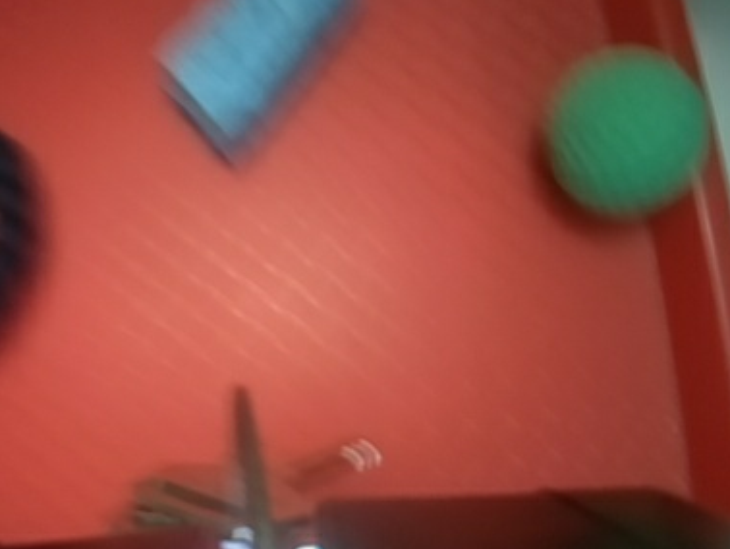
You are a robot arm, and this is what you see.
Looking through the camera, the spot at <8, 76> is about 181 millimeters away.
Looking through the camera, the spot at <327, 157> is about 192 millimeters away.
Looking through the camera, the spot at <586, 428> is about 188 millimeters away.
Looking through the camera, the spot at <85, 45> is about 187 millimeters away.
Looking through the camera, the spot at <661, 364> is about 195 millimeters away.
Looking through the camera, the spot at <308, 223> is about 188 millimeters away.
